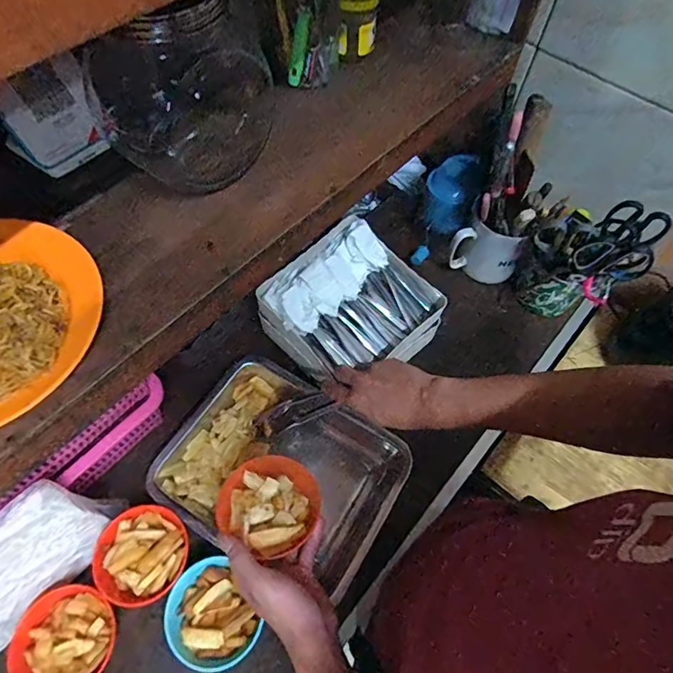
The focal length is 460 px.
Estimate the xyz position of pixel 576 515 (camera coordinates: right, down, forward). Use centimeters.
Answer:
(19.5, 14.5, 37.6)

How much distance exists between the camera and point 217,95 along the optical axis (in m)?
0.499

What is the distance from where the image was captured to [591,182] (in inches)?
29.65

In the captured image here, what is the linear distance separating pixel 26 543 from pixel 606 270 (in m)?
0.800

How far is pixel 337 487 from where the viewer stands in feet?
2.177

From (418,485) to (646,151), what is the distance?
1.906 ft

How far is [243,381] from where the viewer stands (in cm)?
70.5

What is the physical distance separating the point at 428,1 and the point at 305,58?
0.241m

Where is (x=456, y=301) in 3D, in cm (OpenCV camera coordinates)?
(22.9, -6.7, 88.0)

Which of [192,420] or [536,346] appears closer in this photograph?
[192,420]

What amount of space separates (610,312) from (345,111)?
0.616 m

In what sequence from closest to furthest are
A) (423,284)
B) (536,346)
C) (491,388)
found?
1. (491,388)
2. (423,284)
3. (536,346)

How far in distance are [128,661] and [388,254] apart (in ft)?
2.056

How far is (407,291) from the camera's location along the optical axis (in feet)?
2.379

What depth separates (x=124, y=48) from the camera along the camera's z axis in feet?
1.533

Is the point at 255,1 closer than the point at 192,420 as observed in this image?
Yes

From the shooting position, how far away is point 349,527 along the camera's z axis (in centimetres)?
64.6

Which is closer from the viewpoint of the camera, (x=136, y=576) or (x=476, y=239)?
(x=136, y=576)

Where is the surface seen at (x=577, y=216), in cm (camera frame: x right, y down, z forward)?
(34.2, -17.0, 65.4)

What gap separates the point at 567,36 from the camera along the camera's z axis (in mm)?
642

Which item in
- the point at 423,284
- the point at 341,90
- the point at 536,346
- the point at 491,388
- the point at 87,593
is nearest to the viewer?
the point at 491,388

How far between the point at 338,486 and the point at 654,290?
625mm

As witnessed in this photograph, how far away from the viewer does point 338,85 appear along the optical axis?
612 millimetres
